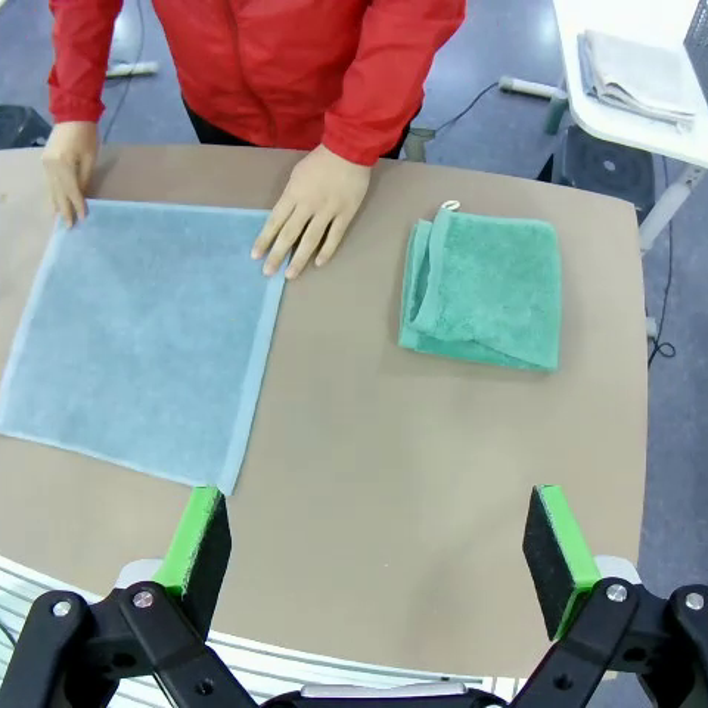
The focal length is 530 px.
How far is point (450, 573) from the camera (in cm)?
50.7
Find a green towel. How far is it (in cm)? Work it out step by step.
Pixel: (481, 291)
Endpoints: (405, 280), (559, 297)
Span in the image = sqrt((559 - 405)**2 + (297 - 280)**2) = 155 px
Real span ~ 17.6 cm
Distance = focal length * real span / span in the image = 530 * 17.6 / 155 = 60.2 cm
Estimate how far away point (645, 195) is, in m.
1.18
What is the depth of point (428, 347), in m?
0.56
